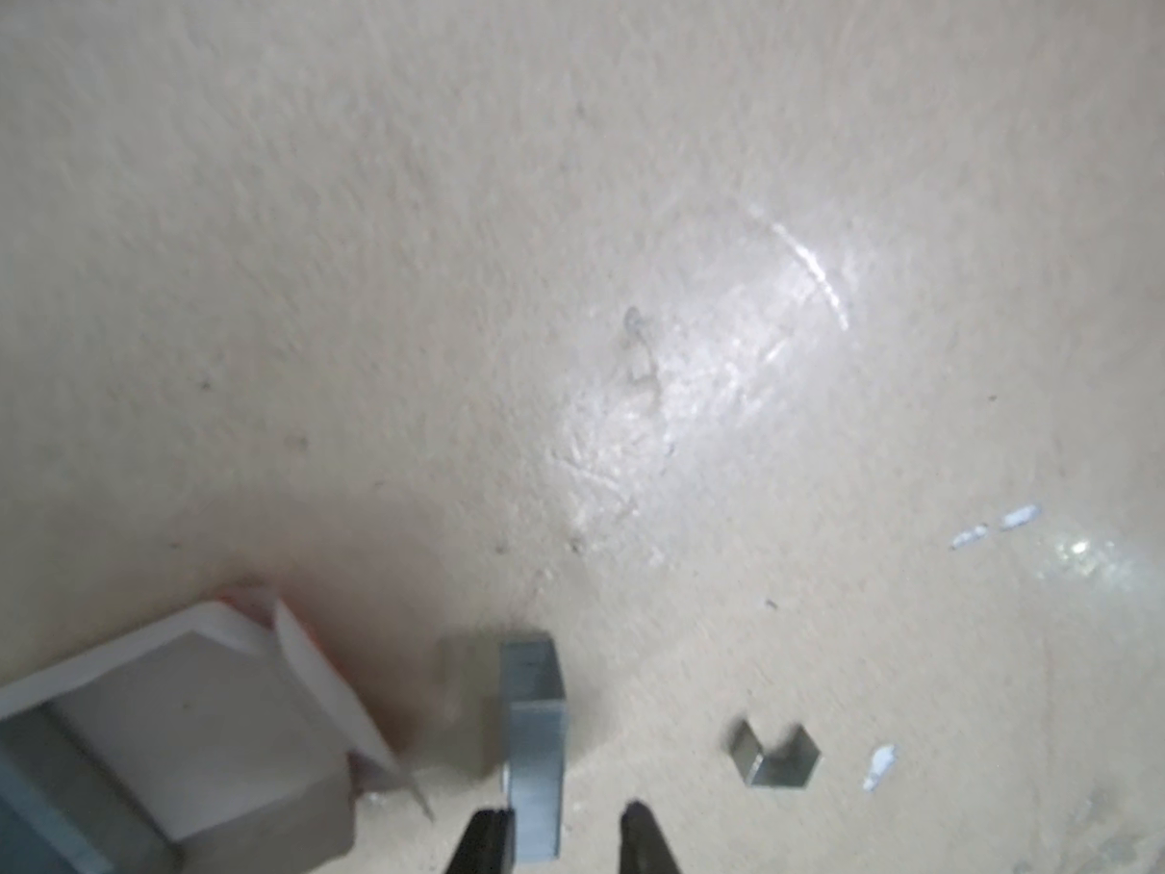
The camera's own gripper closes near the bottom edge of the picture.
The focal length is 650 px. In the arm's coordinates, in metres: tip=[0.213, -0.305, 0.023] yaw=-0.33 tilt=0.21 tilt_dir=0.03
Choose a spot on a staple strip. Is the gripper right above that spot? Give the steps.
Staple strip: pixel (532, 745)
Where the gripper would land: (552, 831)
Error right in the image ≈ -0.004 m
Error up in the image ≈ 0.017 m
Image right, in the arm's axes = (cos(yaw), sin(yaw)) = (cos(-0.33), sin(-0.33)) = (0.946, -0.324)
Image up, in the arm's axes = (-sin(yaw), cos(yaw)) = (0.324, 0.946)
Move = error right * image right + error up * image up = -0.004 * (0.946, -0.324) + 0.017 * (0.324, 0.946) = (0.002, 0.017) m
New position = tip + move = (0.213, -0.305) + (0.002, 0.017) = (0.215, -0.288) m
Distance to move = sqrt(0.002^2 + 0.017^2) = 0.017 m
Lined up (within 0.02 m)? 0.017 < 0.02, so yes
